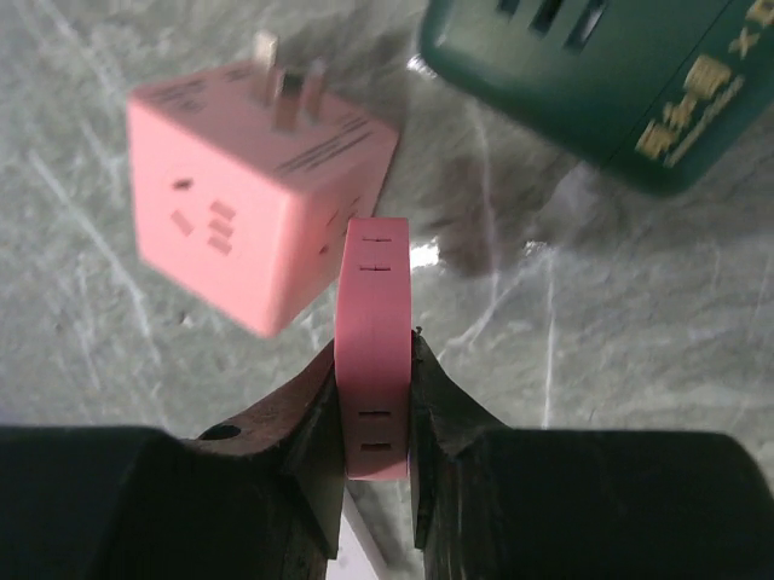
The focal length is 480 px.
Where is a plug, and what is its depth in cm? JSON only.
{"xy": [256, 166], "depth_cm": 11.9}
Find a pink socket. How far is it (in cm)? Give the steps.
Pixel: (371, 344)
Endpoints: (335, 349), (410, 349)
Size in the image = 410 - 335 = 75 px
Physical size: about 1.6 cm
Distance from the camera = focal length * physical size / size in the image = 480 * 1.6 / 75 = 10.2 cm
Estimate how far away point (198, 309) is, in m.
0.27
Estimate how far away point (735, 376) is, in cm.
15.3
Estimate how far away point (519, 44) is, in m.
0.08
